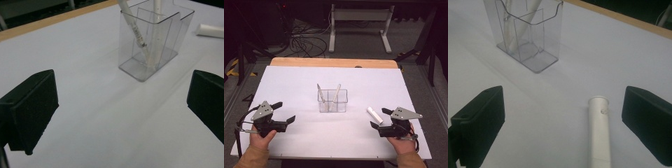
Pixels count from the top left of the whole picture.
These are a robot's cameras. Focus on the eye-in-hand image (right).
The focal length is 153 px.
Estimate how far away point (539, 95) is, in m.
0.226
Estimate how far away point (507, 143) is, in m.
0.177
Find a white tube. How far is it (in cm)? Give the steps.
Location: (600, 134)
Edges: (589, 131), (609, 131)
Size in the image = 609 − 589 = 20 px
Physical size ≈ 2.1 cm
Distance from the camera = focal length × physical size / size in the image = 153 × 2.1 / 20 = 16.1 cm
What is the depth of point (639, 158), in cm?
16.6
